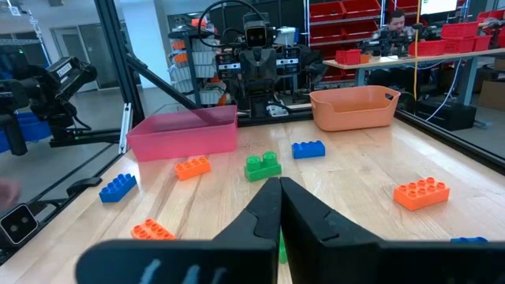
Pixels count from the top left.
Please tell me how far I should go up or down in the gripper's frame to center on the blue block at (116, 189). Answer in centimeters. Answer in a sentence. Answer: The up/down move of the end effector in its own frame that lines it up with the blue block at (116, 189) is 17.1 cm down.
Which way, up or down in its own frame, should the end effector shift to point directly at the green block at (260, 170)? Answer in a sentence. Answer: In gripper coordinates, pointing straight at the green block at (260, 170) requires the gripper to move down.
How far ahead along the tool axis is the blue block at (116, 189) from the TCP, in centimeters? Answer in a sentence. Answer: To be level with the blue block at (116, 189), the gripper must still advance 28.1 cm.
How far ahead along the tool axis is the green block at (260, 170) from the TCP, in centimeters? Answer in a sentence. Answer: To be level with the green block at (260, 170), the gripper must still advance 30.7 cm.
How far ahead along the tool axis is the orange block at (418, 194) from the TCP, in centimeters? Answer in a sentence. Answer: To be level with the orange block at (418, 194), the gripper must still advance 19.5 cm.
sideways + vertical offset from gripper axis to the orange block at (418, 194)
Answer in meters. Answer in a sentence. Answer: To center the orange block at (418, 194) on the tool axis, the gripper moves 0.208 m to the right and 0.126 m down.
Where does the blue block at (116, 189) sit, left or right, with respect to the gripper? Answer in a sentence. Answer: To line up with the blue block at (116, 189), the gripper must shift left.
